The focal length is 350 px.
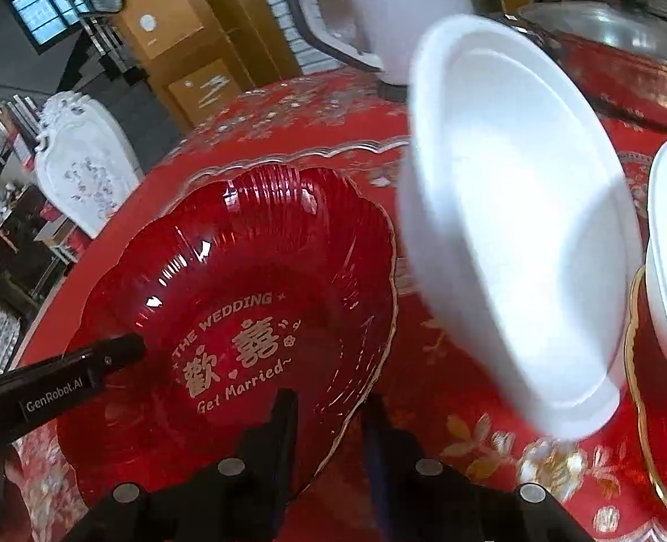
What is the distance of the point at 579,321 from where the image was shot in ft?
0.383

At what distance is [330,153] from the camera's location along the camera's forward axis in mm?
318

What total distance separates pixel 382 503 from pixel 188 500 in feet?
0.149

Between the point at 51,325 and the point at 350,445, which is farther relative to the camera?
the point at 51,325

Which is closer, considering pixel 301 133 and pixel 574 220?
pixel 574 220

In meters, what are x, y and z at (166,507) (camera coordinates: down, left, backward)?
(0.054, 0.039, -0.061)

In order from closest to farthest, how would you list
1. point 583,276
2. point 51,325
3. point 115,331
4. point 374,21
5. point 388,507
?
point 388,507 → point 583,276 → point 115,331 → point 374,21 → point 51,325

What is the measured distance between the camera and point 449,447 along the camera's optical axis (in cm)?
12.7

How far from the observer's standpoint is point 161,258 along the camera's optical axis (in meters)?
0.205

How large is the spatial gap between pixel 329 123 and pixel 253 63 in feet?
2.530

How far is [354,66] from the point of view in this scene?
1.113ft

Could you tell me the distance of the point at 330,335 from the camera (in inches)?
6.57

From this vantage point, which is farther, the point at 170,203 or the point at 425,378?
the point at 170,203

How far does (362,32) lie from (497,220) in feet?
1.030

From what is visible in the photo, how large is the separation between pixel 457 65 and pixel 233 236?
0.162 metres

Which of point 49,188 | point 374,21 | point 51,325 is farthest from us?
point 49,188

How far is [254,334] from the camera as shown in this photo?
0.606 feet

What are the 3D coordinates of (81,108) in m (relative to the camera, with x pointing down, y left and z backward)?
(-0.411, 0.591, -0.611)

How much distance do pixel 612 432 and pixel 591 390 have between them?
1.38 inches

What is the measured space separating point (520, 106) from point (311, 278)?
5.38 inches

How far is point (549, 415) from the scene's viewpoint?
0.079 metres

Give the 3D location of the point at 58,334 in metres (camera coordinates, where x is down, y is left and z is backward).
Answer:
(0.065, 0.325, -0.315)

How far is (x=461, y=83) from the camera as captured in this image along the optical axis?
0.329 ft
